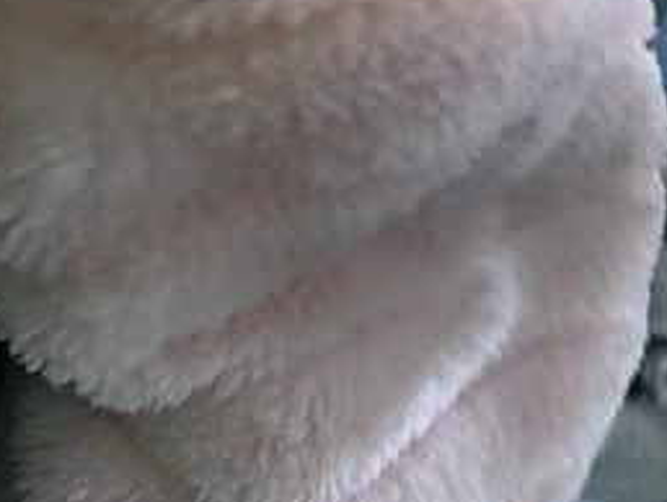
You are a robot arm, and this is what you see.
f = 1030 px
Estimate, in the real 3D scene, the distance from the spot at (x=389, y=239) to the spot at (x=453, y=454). 2.3 cm.
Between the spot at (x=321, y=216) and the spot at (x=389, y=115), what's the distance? 1.0 cm.
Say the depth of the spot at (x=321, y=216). 7.0 cm.
